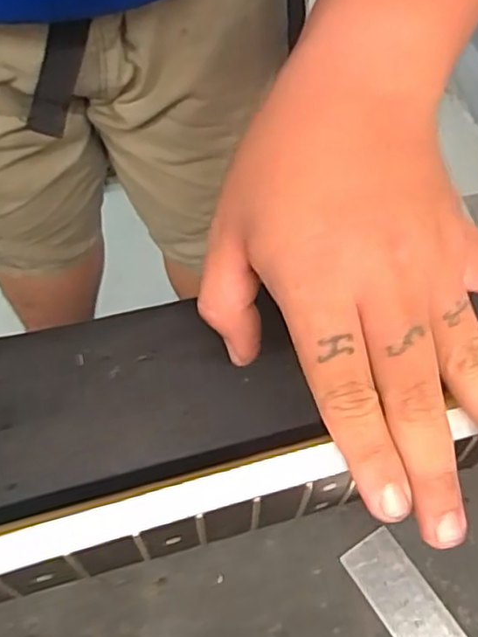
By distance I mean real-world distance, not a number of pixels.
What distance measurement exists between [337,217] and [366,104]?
46 mm

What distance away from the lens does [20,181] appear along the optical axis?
620mm

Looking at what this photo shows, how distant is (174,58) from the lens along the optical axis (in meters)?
0.49

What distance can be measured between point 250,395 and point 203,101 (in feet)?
0.98

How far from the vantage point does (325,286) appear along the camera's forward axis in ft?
0.75

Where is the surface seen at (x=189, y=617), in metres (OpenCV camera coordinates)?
(-0.020, 0.126, 0.275)

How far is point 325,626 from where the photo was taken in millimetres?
268

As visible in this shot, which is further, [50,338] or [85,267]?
[85,267]

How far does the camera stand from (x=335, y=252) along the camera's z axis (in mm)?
230

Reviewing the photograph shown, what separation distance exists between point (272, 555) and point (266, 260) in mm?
133

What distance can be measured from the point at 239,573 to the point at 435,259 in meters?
0.16

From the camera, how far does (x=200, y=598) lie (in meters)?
0.28

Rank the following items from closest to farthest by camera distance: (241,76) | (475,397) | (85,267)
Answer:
(475,397)
(241,76)
(85,267)

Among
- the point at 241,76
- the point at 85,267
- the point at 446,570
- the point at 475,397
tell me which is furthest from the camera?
the point at 85,267

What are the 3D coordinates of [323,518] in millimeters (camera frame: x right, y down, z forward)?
(39, 90, 290)

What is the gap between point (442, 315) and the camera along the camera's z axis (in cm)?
24.0

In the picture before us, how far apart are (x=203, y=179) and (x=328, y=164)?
15.70 inches

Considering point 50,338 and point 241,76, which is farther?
point 241,76

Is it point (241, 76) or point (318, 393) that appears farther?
point (241, 76)

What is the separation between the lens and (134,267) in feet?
4.32

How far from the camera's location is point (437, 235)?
24.3 cm

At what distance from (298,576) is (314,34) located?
22.7 cm

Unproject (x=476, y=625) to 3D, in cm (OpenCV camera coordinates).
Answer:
(10.1, 12.9, 26.6)
